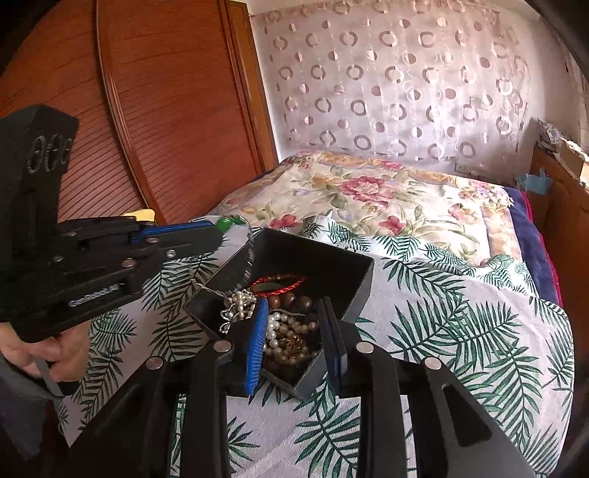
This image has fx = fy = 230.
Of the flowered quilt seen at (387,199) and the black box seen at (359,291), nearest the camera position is the black box.
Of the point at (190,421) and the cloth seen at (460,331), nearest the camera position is the point at (190,421).
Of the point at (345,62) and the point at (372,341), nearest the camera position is the point at (372,341).
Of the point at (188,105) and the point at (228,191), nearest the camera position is the point at (188,105).
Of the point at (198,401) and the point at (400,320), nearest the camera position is the point at (198,401).
